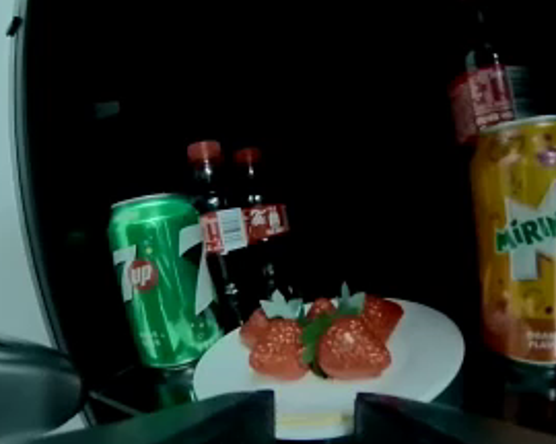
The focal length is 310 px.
How far are the spot at pixel x=163, y=233 and the spot at pixel x=489, y=142 from each other (centimeters)?
Answer: 18.3cm
Say the depth of the spot at pixel x=163, y=233. In centimeters, please.
Answer: 18.9cm
What is the distance between the camera and the spot at pixel x=266, y=210 (centimeters)?
Answer: 29.4cm
What depth would a depth sensor at the camera report for the spot at pixel x=186, y=198 (centimeters)?
Answer: 21.2cm
How much distance separates the camera from the spot at pixel x=231, y=208 (centimeters)?
Answer: 25.2cm
Could you work out the distance between the spot at pixel x=328, y=344 and the spot at pixel x=186, y=198 (centimeters)?
Answer: 13.6cm
what is distance of the spot at pixel x=328, y=344 to the camera
In centimeters, please.
Answer: 13.5cm
